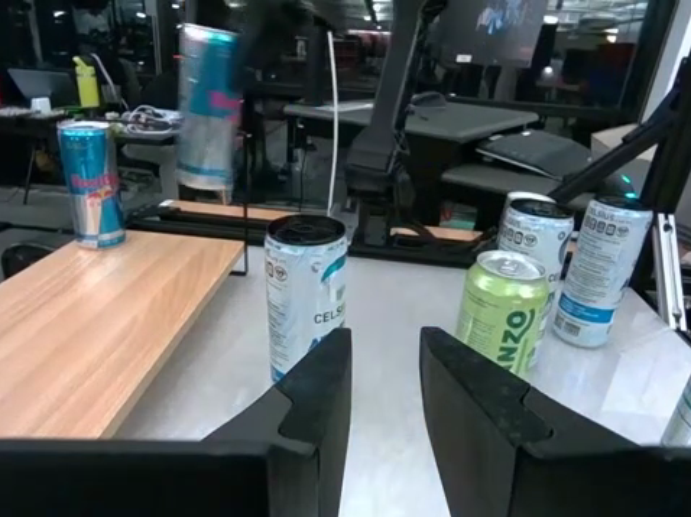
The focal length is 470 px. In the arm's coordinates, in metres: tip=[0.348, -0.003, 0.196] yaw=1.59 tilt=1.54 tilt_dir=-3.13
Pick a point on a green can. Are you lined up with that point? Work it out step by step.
Green can: pixel (506, 289)
Where the gripper would land if lowered straight down: below the image
Offset right in the image ≈ 0.122 m
Offset up in the image ≈ 0.225 m
Image right, in the arm's axes = (cos(yaw), sin(yaw)) = (cos(1.59), sin(1.59)) = (-0.019, 1.000)
Image up, in the arm's axes = (-sin(yaw), cos(yaw)) = (-1.000, -0.019)
Move = offset right × image right + offset up × image up = 0.122 × (-0.019, 1.000) + 0.225 × (-1.000, -0.019) = (-0.227, 0.118) m
Goal = tip + move = (0.348, -0.003) + (-0.227, 0.118) = (0.121, 0.115) m
Distance to move = √((-0.227)² + 0.118²) = 0.256 m
Lined up (within 0.02 m)? 0.256 ≥ 0.02, so no
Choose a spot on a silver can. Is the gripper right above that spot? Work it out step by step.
Silver can: pixel (616, 223)
Where the gripper would land if lowered straight down: below the image
Offset right in the image ≈ 0.253 m
Offset up in the image ≈ 0.323 m
Image right, in the arm's axes = (cos(yaw), sin(yaw)) = (cos(1.59), sin(1.59)) = (-0.019, 1.000)
Image up, in the arm's axes = (-sin(yaw), cos(yaw)) = (-1.000, -0.019)
Move = offset right × image right + offset up × image up = 0.253 × (-0.019, 1.000) + 0.323 × (-1.000, -0.019) = (-0.328, 0.247) m
Goal = tip + move = (0.348, -0.003) + (-0.328, 0.247) = (0.020, 0.244) m
Distance to move = √((-0.328)² + 0.247²) = 0.411 m
Lined up (within 0.02 m)? 0.411 ≥ 0.02, so no
